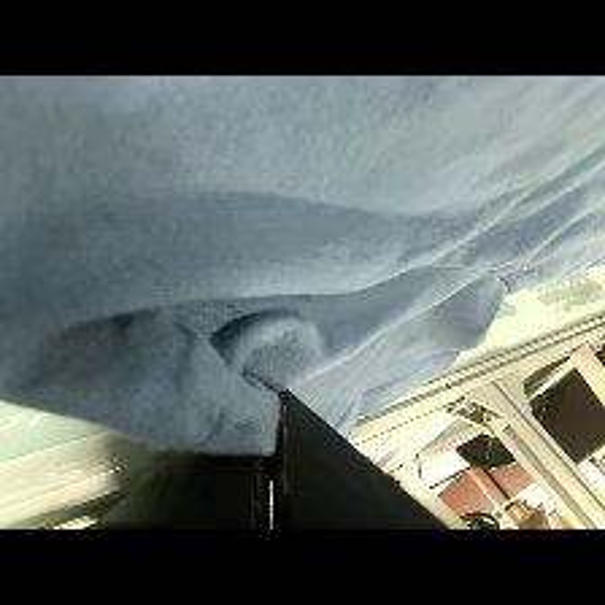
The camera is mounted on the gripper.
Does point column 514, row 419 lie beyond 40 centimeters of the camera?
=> Yes
